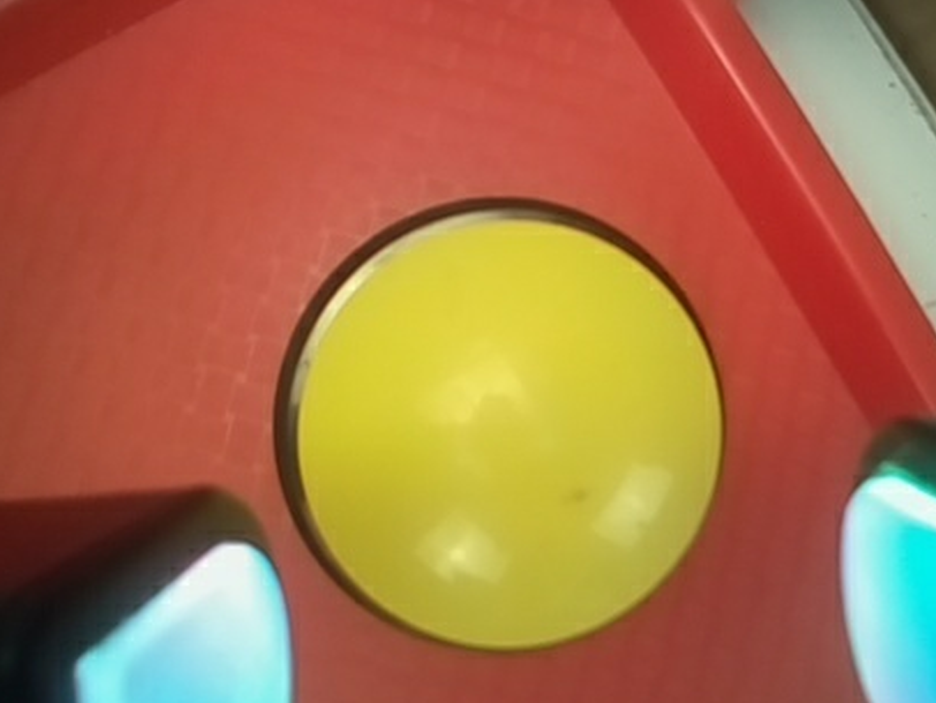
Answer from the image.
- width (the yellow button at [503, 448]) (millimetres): 71
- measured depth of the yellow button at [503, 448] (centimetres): 12.1
